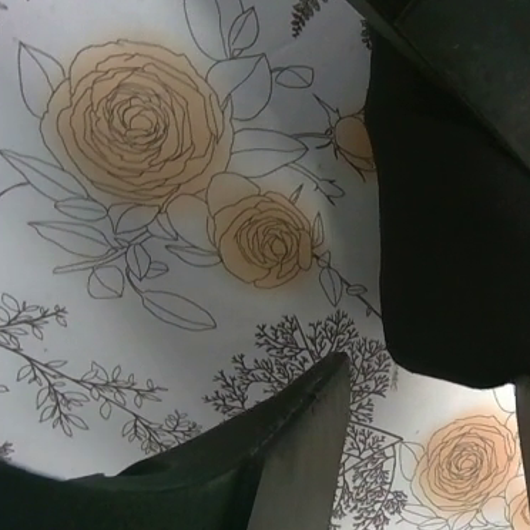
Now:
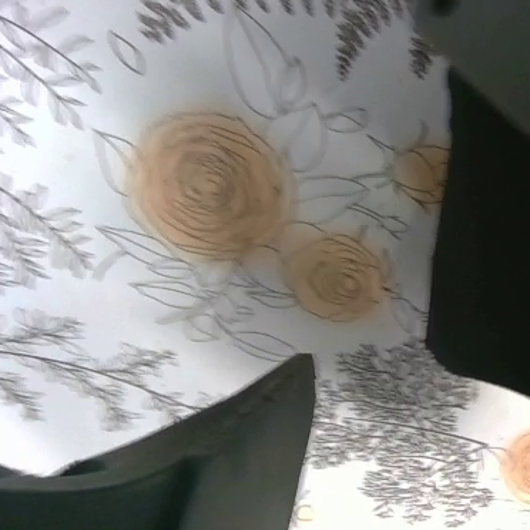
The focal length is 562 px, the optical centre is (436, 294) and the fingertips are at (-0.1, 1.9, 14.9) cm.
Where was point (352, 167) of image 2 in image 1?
[294, 124]
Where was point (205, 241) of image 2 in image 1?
[125, 182]
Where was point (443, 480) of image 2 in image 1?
[355, 480]
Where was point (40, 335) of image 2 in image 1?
out of view
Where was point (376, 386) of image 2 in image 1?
[295, 366]
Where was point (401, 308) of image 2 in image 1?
[329, 278]
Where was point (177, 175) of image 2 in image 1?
[105, 104]
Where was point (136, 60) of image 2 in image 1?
out of view
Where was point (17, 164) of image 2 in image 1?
out of view
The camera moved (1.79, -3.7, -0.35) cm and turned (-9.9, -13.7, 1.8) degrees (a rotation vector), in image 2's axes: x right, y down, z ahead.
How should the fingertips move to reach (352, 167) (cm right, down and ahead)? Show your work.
Same point in image 1: (294, 124)
Lens distortion: small
Without the rotation = (294, 124) rotated by (9.9, 13.7, -1.8) degrees = (420, 21)
Parallax in y = 21 - 167 = -146 px
Pixels from centre = 21 - 294 = -273 px
Depth = (focal length * move down - pixels from centre * move ahead) / parallax = (562 * (-3.7) - (-273) * (-0.35)) / (-146) = (-2079.4 - 95.55) / (-146) = -2174.95 / (-146) = 14.9 cm
Right of the camera = (x - centre x) * depth / focal length = (352 - 436) * 14.9 / 562 = -2.2 cm
Down from the camera = (y - centre y) * depth / focal length = (167 - 294) * 14.9 / 562 = -3.4 cm
From the fingertips = (right, down, depth) - fingertips = (-2.2, -3.4, 14.9) - (-0.1, 1.9, 14.9) = (-2.1, -5.3, 0.0) cm
Would closing now pinch that exact spot? no
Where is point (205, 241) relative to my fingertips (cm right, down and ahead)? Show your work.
Same point in image 1: (125, 182)
Lens distortion: small
Without the rotation = (125, 182) rotated by (9.9, 13.7, -1.8) degrees = (268, 100)
Parallax in y = 100 - 241 = -141 px
Pixels from centre = 100 - 294 = -194 px
Depth = (focal length * move down - pixels from centre * move ahead) / parallax = (562 * (-3.7) - (-194) * (-0.35)) / (-141) = (-2079.4 - 67.9) / (-141) = -2147.3 / (-141) = 15.2 cm
Right of the camera = (x - centre x) * depth / focal length = (205 - 436) * 15.2 / 562 = -6.2 cm
Down from the camera = (y - centre y) * depth / focal length = (241 - 294) * 15.2 / 562 = -1.4 cm
From the fingertips = (right, down, depth) - fingertips = (-6.2, -1.4, 15.2) - (-0.1, 1.9, 14.9) = (-6.1, -3.3, 0.3) cm
Would closing now pinch that exact spot? no
